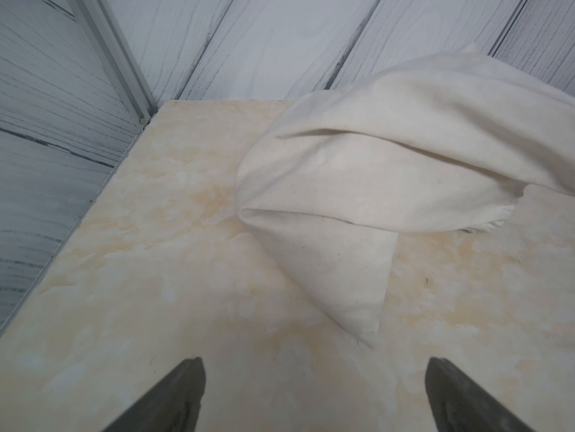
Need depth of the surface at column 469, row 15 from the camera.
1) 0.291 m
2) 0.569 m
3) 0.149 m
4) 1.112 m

1

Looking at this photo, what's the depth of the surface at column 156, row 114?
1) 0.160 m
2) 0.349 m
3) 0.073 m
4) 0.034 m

2

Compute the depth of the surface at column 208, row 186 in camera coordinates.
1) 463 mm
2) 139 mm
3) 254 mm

3

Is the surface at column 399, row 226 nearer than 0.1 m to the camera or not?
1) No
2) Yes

1

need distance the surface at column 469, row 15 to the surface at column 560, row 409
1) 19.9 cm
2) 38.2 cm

2

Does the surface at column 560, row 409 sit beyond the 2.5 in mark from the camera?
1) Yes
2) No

1

